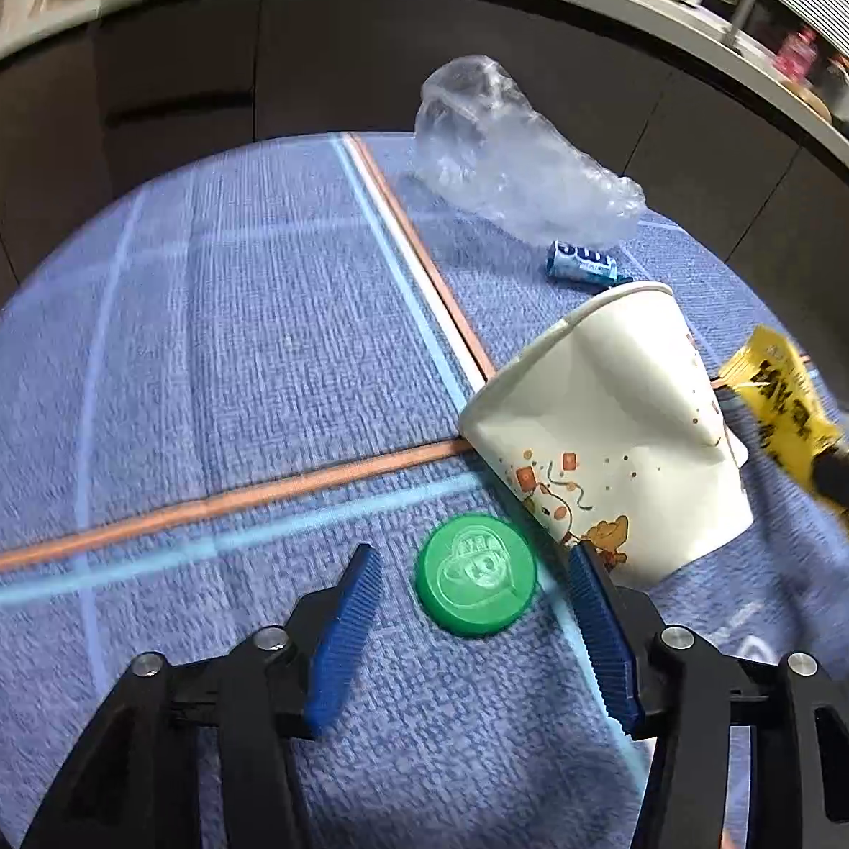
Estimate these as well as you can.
> Planning a pinch grasp on the green bottle cap: how wide is it in cm? No need to be exact. Return JSON.
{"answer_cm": 4}
> Calculate the distance from the blue cloth at (201, 368) to the white paper cup at (618, 455). Answer in cm. No need to be exact. Return JSON.
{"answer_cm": 15}
> The green bottle cap — depth in cm? No need to be exact. Return JSON.
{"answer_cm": 12}
> camera to the white paper cup distance pls
Answer in cm. No need to be exact. Return JSON.
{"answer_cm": 12}
